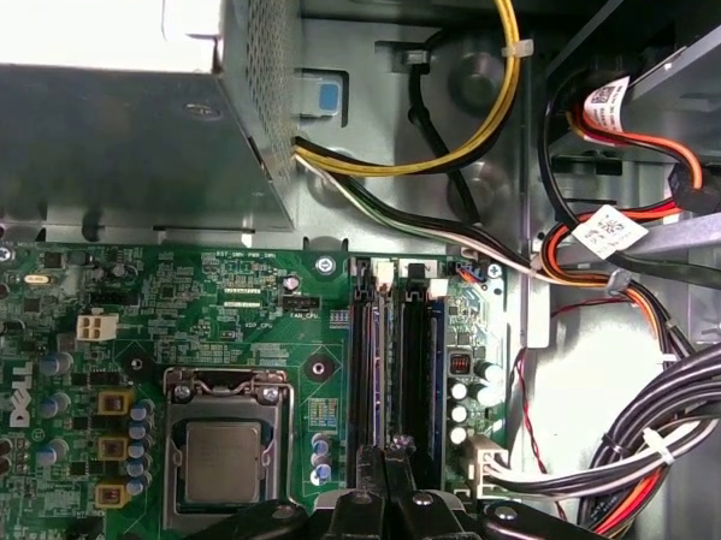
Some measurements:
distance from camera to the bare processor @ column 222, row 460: 18.9 cm
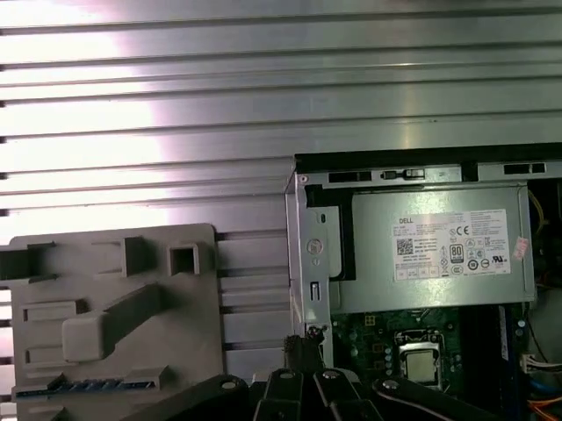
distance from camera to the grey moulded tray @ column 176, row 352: 36.7 cm
